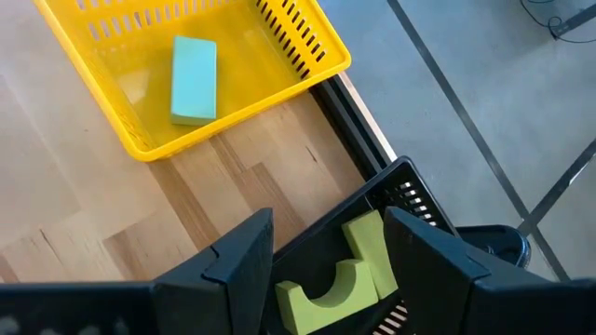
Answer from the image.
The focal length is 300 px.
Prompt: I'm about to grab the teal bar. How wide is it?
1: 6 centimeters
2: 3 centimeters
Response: 2

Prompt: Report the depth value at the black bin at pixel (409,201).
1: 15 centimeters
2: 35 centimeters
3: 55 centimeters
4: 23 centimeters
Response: 4

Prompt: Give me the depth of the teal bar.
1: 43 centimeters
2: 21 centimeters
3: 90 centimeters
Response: 2

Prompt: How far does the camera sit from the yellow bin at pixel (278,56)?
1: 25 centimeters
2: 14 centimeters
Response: 1

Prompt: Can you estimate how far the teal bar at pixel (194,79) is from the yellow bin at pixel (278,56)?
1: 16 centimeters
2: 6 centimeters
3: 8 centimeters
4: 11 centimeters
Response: 3

